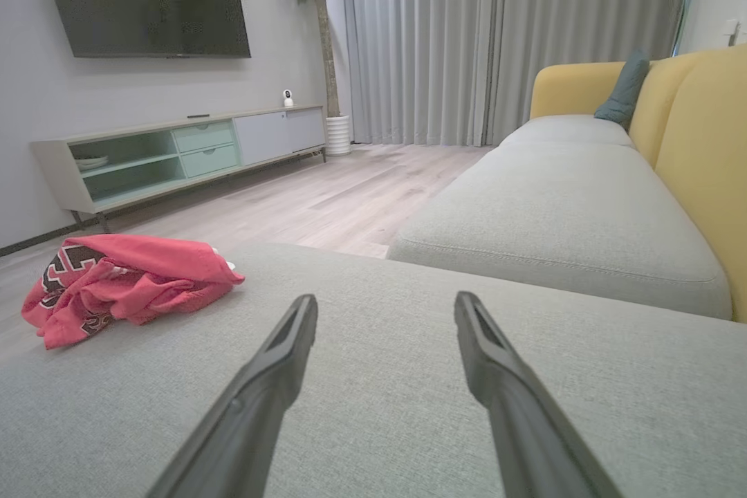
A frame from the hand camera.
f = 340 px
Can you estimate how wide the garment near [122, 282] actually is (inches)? Probably around 4.2 in.
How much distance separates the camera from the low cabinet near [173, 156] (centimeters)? 201.1 cm or so.
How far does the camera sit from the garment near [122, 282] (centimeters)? I'd estimate 37.1 cm.
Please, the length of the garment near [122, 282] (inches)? around 9.7 in
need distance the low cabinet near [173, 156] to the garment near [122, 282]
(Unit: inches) ~80.0 in
